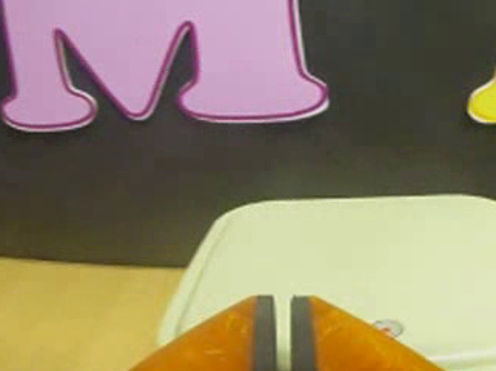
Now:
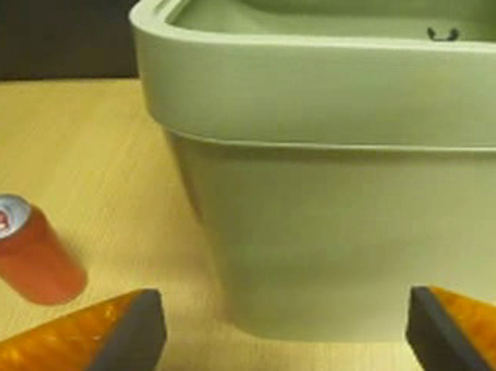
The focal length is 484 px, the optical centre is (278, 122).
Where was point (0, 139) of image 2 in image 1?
[28, 321]
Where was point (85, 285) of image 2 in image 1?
out of view
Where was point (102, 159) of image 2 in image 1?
[126, 351]
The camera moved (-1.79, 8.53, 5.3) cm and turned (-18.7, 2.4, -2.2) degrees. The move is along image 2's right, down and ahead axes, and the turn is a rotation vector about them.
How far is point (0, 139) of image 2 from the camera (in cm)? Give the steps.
In image 1: (28, 321)
Lens distortion: too large to triangulate
Depth by eye: about 58.1 cm
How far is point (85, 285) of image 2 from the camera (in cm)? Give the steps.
In image 1: out of view, so can't triangulate
Depth by eye: about 37.6 cm
